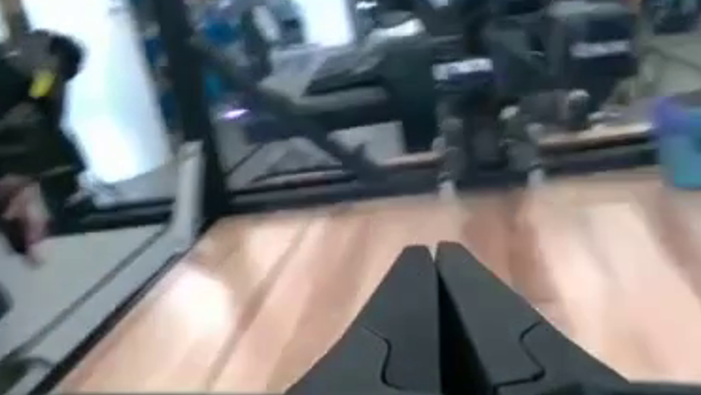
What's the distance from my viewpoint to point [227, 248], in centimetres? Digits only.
73.0
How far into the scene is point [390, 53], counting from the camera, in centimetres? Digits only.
118.1
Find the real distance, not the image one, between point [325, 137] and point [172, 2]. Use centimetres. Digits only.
25.2
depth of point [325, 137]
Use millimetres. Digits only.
797
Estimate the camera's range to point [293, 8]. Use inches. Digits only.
180.4
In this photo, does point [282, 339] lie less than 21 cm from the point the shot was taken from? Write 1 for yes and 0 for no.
0
